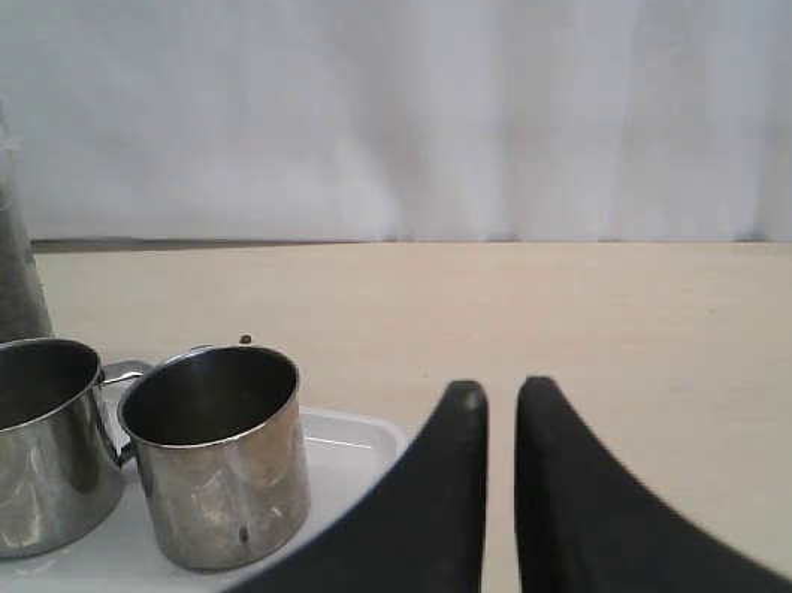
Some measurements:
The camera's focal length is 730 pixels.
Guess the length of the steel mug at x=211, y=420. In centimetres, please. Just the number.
11.3
